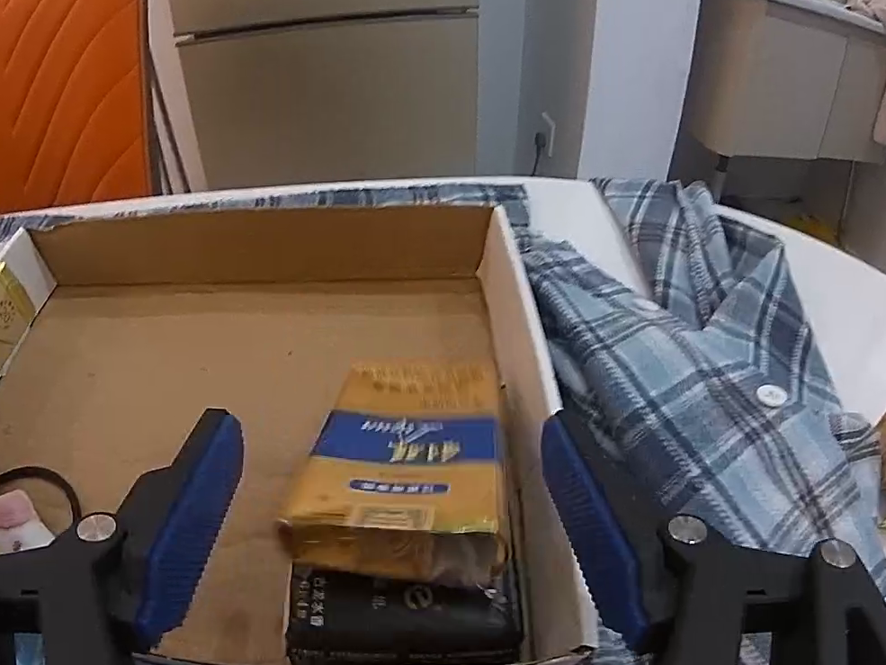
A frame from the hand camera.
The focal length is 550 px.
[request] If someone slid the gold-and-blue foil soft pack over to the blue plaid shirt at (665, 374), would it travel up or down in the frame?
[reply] up
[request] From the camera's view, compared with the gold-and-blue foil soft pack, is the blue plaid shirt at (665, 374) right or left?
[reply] right
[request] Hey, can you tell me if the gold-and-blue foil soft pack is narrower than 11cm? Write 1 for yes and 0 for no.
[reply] 1
